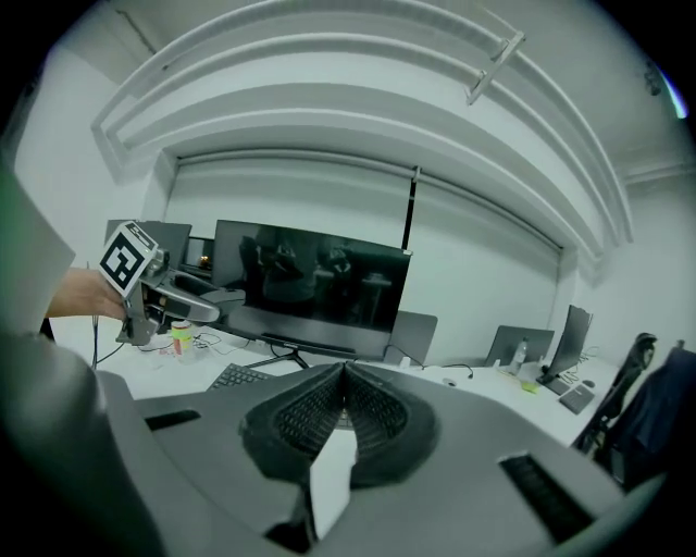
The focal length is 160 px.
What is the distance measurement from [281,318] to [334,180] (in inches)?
30.57

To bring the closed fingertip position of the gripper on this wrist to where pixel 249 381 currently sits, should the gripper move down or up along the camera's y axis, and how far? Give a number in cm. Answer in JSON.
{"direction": "down", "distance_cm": 23.1}

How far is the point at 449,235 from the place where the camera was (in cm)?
86.8

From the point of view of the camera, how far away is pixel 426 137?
0.620 meters

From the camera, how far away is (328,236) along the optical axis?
0.446 m

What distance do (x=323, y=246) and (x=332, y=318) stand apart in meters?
0.210

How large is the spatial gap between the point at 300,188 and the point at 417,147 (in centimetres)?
64.7

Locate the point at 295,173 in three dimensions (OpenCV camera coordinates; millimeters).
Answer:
(-302, -617, 819)

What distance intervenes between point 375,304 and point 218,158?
4.365 feet

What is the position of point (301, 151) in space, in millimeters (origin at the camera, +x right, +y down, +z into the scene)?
(-261, -733, 770)

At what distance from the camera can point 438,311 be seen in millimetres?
899

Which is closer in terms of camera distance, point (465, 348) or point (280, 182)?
point (280, 182)

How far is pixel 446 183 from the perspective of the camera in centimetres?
81.5

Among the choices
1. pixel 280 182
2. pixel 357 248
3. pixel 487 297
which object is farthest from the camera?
pixel 487 297

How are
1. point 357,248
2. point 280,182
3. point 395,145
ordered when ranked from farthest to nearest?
point 280,182 > point 395,145 > point 357,248

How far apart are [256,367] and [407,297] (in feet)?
2.590

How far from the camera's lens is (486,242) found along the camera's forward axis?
2.879 feet

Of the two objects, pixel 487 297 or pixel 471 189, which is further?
pixel 487 297

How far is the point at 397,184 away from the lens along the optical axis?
84.2 centimetres

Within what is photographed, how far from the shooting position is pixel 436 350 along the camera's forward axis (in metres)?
0.920

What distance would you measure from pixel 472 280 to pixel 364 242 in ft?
2.845

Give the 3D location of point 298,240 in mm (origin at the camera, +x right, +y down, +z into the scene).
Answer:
(-139, -113, 444)

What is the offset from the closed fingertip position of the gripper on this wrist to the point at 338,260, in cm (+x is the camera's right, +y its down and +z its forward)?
(-1.9, -11.1, 34.8)

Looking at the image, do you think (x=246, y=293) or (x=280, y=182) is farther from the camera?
(x=280, y=182)

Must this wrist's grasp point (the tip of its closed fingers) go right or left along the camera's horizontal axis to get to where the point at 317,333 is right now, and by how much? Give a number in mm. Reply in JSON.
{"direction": "left", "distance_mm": 87}

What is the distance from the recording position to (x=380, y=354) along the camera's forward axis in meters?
0.502

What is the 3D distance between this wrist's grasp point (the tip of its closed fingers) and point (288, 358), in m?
0.545
